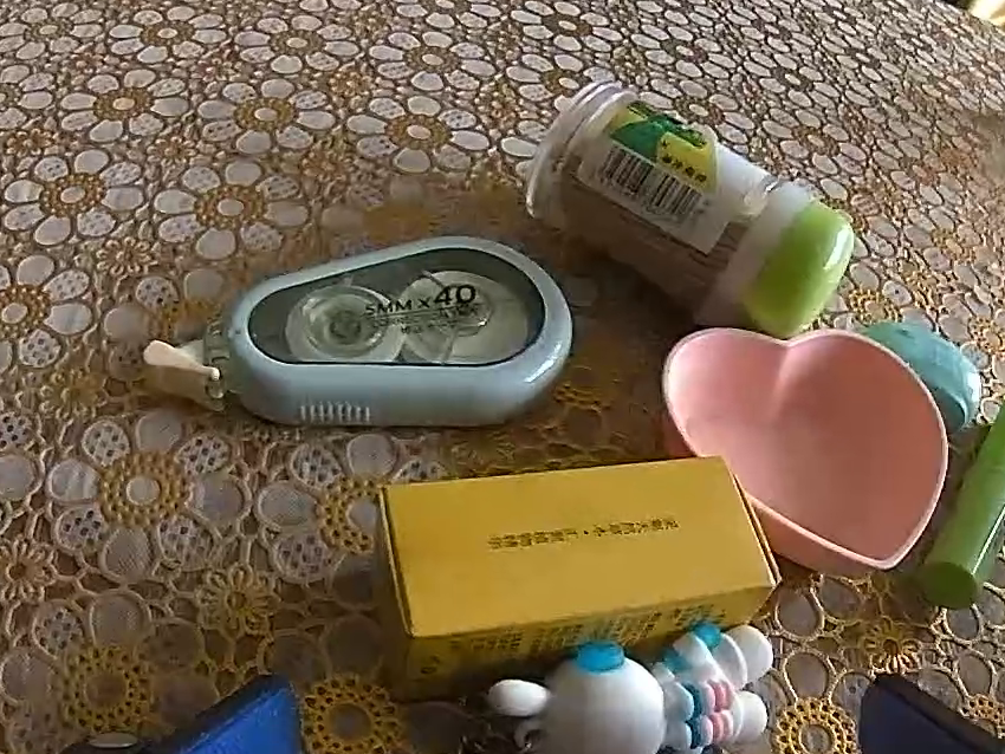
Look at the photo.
If only the left half of the picture were blacked out, would the pink heart dish at (811, 454) be mostly blacked out too? No
From the camera's view, does putting your hand on the left side of the correction tape dispenser and pushing move the correction tape dispenser toward the green-capped bottle at (686, 212)? Yes
For a person standing opposite the camera and facing it, which side of the green tube is the correction tape dispenser on from their point of view, left or right? Right
If you index the photo as a matrix with rows counted from the top, does the correction tape dispenser sit in an earlier row than the green-capped bottle at (686, 212)? No
In a list sorted by increasing x-coordinate, would an object exactly at the image centre come before or after the green tube? Before
